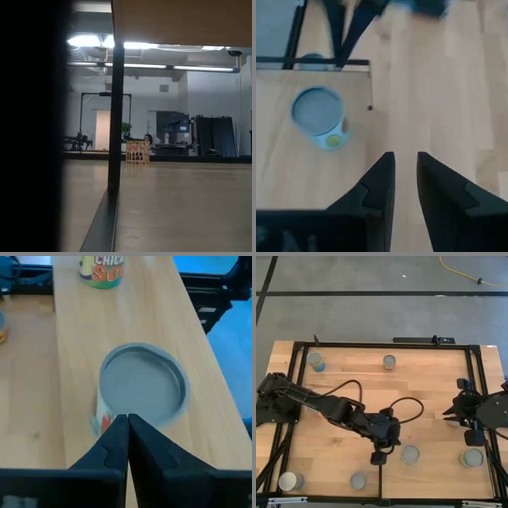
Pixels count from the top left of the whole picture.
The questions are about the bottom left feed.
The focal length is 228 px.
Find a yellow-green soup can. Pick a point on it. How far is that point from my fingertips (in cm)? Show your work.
Where the fingertips would meet: at (125, 424), depth ≈ 11.0 cm
Yellow-green soup can: at (102, 270), depth ≈ 29.3 cm
Ahead = object depth − fingertip depth = 29.3 − 11.0 = 18.3 cm
Right of the fingertips ≈ -1.2 cm
Down from the fingertips ≈ -16.7 cm
Total distance = √(ahead² + right² + down²) = √(18.3² + (-1.2)² + (-16.7)²) = 24.8 cm
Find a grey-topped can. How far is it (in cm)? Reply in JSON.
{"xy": [143, 392], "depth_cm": 16.4}
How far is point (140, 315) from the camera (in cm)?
30.3
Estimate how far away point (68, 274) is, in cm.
32.1
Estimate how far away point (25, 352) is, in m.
0.424
